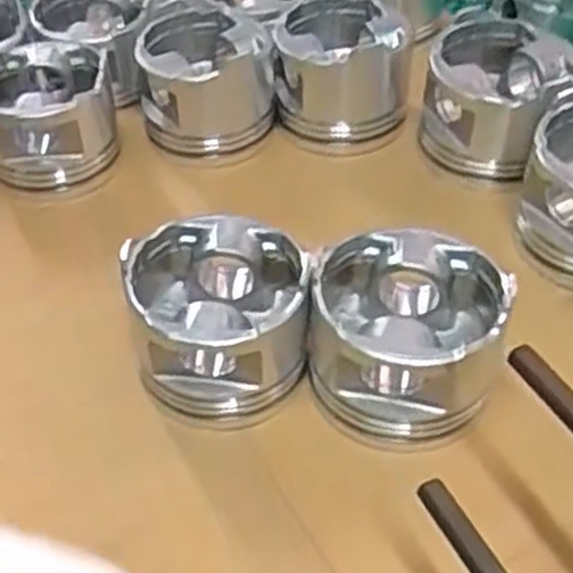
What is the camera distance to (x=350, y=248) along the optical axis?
51.1cm

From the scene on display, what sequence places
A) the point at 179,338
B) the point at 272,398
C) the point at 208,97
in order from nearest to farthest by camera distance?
the point at 179,338 < the point at 272,398 < the point at 208,97

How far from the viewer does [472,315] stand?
52.4 cm

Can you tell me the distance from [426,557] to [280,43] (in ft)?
1.279

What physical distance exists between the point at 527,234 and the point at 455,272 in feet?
0.487

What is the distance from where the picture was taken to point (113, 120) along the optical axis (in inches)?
27.56

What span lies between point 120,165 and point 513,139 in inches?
11.39

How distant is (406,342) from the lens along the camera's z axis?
1.494ft

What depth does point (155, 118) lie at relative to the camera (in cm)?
68.0

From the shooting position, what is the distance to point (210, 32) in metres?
0.707

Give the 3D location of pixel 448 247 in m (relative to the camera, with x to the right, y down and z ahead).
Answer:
(0.089, -0.021, 0.506)

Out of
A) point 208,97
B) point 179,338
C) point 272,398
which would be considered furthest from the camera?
point 208,97

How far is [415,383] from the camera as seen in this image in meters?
0.475

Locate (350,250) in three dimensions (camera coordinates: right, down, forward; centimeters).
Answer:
(3.6, -2.1, 51.2)

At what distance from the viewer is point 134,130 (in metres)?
0.717

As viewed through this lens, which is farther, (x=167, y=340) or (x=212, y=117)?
(x=212, y=117)

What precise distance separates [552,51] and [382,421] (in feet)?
1.063

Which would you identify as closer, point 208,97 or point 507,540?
point 507,540

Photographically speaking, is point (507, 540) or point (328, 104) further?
point (328, 104)

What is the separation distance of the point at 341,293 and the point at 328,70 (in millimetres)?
191

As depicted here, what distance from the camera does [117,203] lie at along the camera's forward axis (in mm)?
673

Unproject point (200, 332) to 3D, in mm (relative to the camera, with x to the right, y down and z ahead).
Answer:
(-44, 24, 454)

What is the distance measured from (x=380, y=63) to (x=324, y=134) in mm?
70
